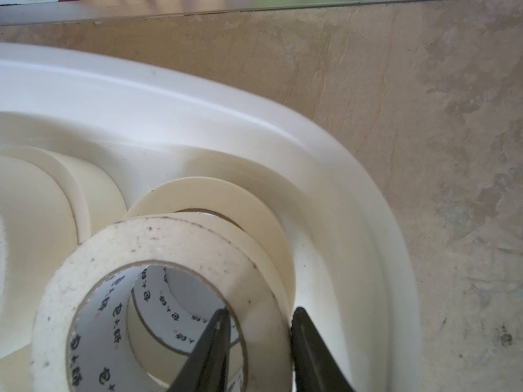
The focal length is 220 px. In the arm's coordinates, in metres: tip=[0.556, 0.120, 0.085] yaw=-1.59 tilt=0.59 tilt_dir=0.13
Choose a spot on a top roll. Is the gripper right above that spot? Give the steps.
Top roll: pixel (167, 237)
Spot straight below the gripper: (259, 321)
Error right in the picture ≈ -0.040 m
Error up in the picture ≈ 0.032 m
Picture right, in the arm's axes = (cos(yaw), sin(yaw)) = (cos(-1.59), sin(-1.59)) = (-0.019, -1.000)
Picture up, in the arm's axes = (-sin(yaw), cos(yaw)) = (1.000, -0.019)
Move = error right · picture right + error up · picture up = -0.040 · (-0.019, -1.000) + 0.032 · (1.000, -0.019) = (0.033, 0.039) m
Target = tip + move = (0.556, 0.120) + (0.033, 0.039) = (0.589, 0.159) m
Distance to move = √(0.033² + 0.039²) = 0.051 m
Lined up (within 0.02 m)? 0.051 ≥ 0.02, so no
